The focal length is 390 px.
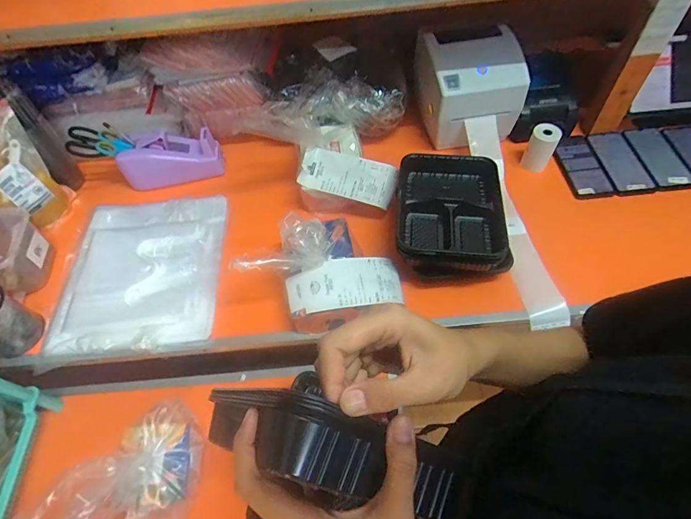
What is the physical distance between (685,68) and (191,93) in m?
0.982

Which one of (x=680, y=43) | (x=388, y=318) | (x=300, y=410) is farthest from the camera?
(x=680, y=43)

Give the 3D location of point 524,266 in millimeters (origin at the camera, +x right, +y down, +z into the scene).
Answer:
(308, 12, 667)

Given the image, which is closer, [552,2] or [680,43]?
[552,2]

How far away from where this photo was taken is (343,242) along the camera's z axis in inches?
25.41

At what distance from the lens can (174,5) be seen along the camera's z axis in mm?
1005

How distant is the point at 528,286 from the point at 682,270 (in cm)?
33.0

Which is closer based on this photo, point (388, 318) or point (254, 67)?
point (388, 318)

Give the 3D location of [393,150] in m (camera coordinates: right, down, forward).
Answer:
(0.107, -0.242, 0.854)

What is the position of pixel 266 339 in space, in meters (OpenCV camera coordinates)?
(-0.126, 0.127, 0.620)

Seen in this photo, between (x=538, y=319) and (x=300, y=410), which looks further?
(x=538, y=319)

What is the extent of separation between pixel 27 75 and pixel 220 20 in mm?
437

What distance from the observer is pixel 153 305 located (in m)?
0.639

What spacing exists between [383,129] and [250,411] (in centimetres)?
68.5

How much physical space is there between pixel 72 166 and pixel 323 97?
1.792 ft

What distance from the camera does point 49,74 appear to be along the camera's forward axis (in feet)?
2.364

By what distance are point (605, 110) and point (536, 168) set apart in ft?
0.553

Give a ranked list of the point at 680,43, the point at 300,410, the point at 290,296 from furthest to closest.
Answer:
1. the point at 680,43
2. the point at 290,296
3. the point at 300,410

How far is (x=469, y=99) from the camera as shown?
0.727 m

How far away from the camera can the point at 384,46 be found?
83.5 centimetres

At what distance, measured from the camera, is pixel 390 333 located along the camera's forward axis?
0.250 meters

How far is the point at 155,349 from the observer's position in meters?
0.607

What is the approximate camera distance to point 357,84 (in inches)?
29.65
